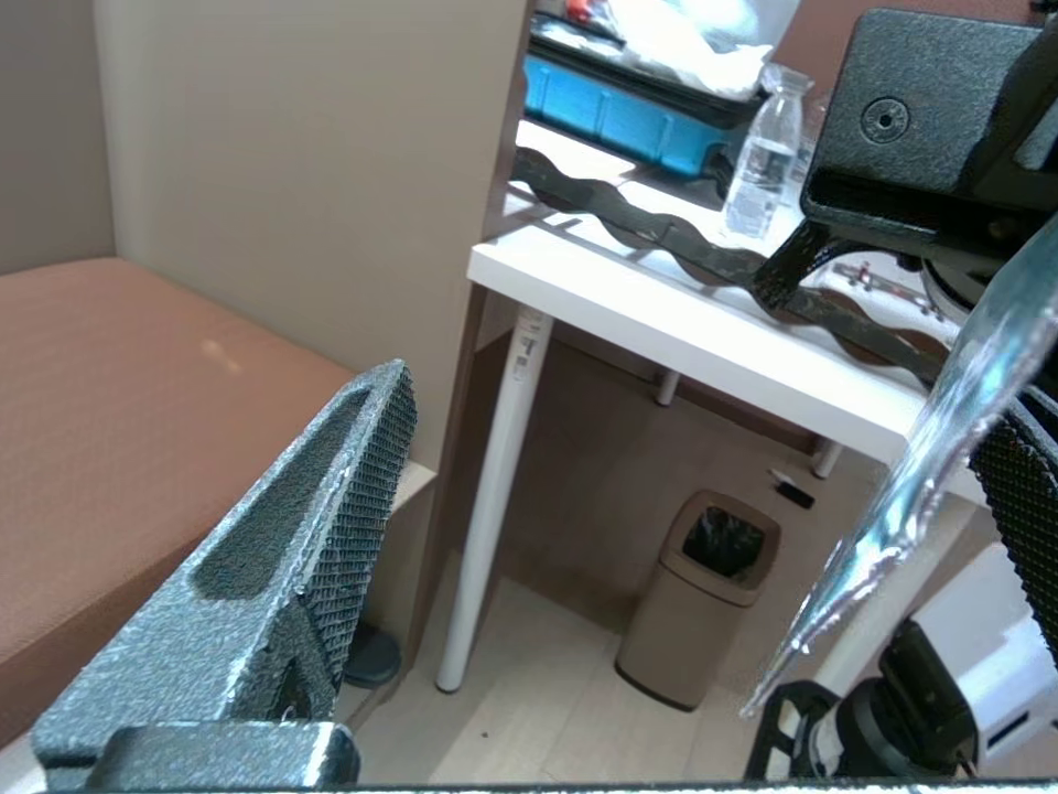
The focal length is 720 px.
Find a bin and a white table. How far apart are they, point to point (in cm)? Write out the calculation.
Bin: at (704, 596), depth ≈ 104.9 cm
White table: at (689, 320), depth ≈ 67.6 cm
Difference across the image ≈ 36.1 cm
Depth difference = 104.9 - 67.6 = 37.3 cm
Total distance = √(difference across the image² + depth difference²) = √(36.1² + 37.3²) = 51.9 cm
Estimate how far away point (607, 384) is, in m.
1.893
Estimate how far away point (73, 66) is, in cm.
77.1
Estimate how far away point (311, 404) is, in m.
0.742
